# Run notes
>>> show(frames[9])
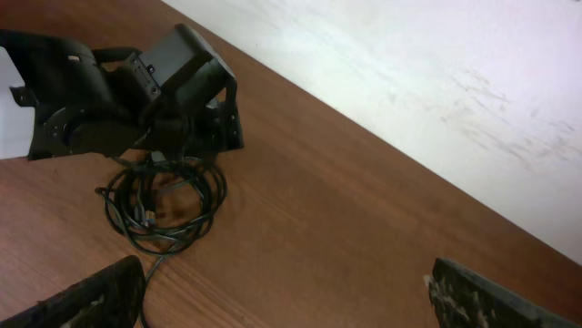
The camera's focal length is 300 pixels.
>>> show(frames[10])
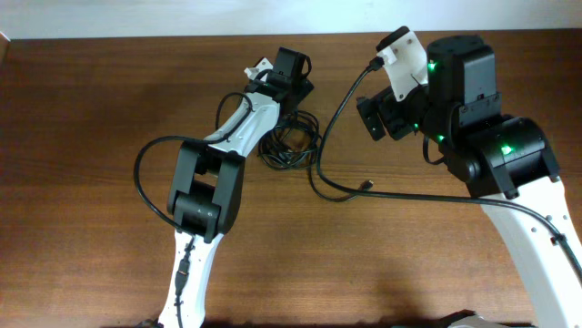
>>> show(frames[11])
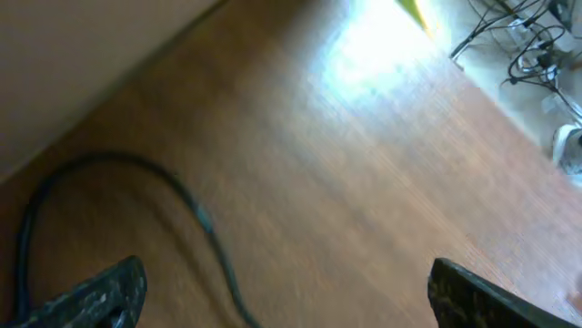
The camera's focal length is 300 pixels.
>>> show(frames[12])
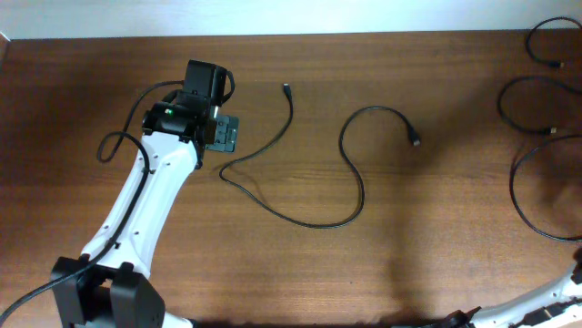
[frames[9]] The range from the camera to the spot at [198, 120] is 33.9 cm.
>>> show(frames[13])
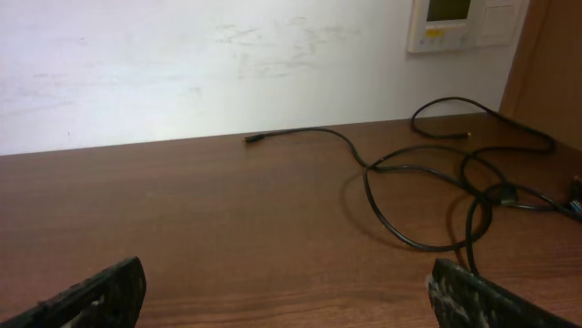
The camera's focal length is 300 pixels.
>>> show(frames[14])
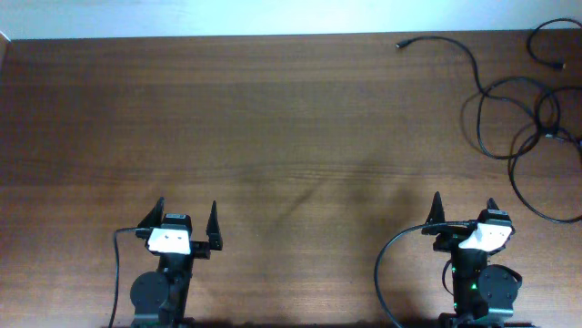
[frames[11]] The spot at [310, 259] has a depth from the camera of 20.1 cm.
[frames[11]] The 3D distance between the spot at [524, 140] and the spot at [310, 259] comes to 18.7 cm.
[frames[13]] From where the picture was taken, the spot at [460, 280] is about 7.8 cm away.
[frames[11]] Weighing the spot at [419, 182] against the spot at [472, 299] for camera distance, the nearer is the spot at [472, 299].
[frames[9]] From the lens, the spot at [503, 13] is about 33.7 cm away.
